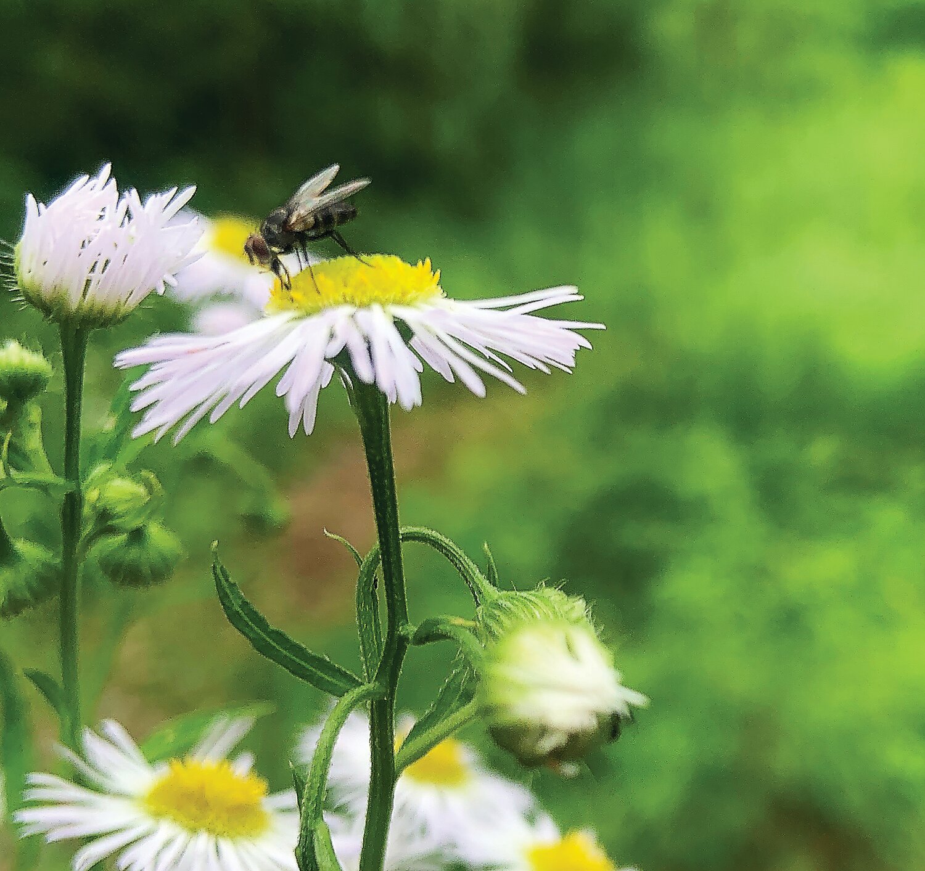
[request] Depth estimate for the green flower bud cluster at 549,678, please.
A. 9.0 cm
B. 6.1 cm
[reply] B
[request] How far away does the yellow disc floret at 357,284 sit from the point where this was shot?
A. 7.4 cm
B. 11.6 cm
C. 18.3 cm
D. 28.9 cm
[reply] A
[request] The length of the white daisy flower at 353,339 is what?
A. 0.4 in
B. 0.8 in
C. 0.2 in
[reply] B
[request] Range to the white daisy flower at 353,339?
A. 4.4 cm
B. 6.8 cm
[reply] B
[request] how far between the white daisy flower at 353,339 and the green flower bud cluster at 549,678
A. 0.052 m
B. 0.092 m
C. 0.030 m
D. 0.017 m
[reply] D
